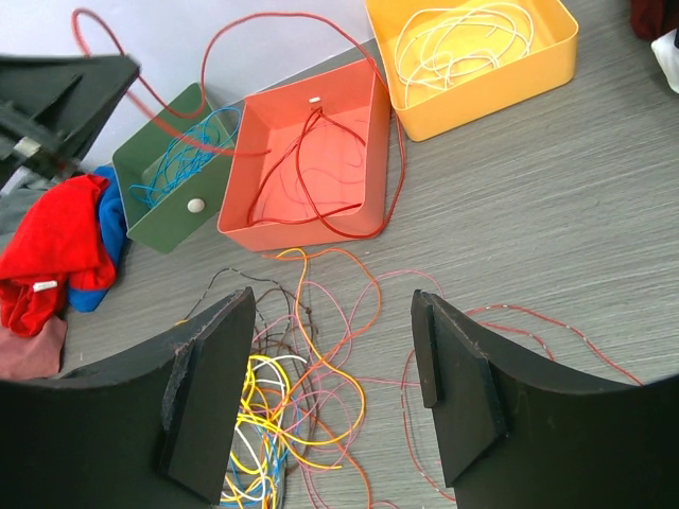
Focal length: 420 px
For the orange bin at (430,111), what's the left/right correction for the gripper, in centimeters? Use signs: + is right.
9.4
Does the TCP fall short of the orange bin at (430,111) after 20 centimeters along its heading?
Yes
